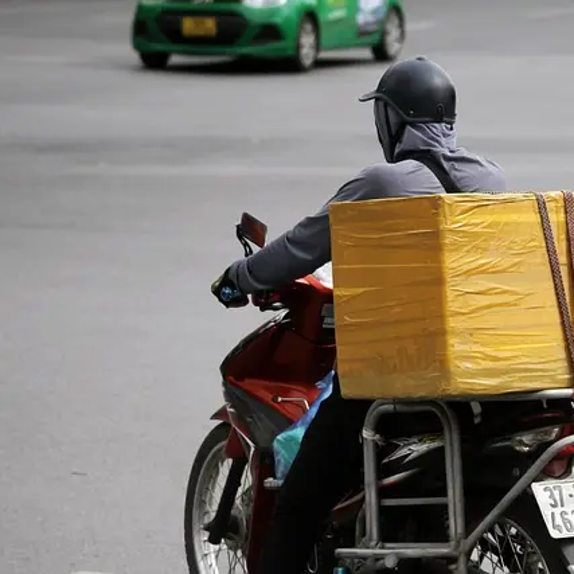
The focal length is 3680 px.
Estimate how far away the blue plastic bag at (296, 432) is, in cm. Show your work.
Endpoints: (333, 370), (275, 478)
Real size ≈ 32.9 cm
Size in the image = √((333 - 275)² + (478 - 370)²) = 123 px
Depth = focal length × real size / size in the image = 3680 × 32.9 / 123 = 984.3 cm
